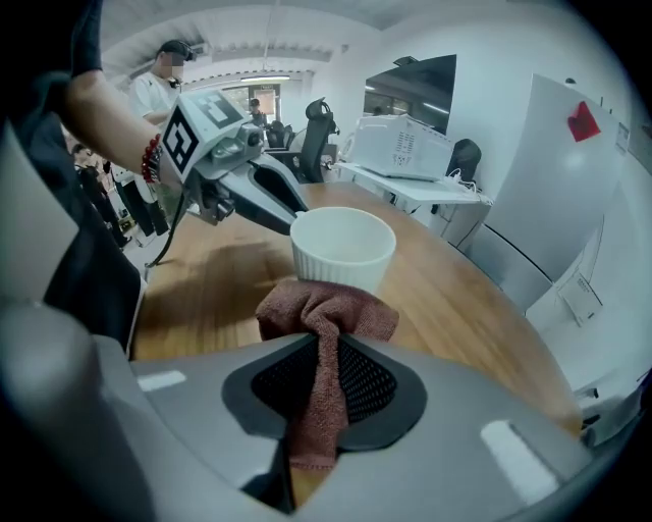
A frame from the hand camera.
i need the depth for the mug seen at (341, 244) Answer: Maybe 15.8 centimetres.
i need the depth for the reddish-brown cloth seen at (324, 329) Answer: Maybe 10.4 centimetres.
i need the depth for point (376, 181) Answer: Maybe 60.0 centimetres.
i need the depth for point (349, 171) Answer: Maybe 75.4 centimetres.
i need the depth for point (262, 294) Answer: Maybe 18.9 centimetres.
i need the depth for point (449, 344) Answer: Maybe 14.7 centimetres.
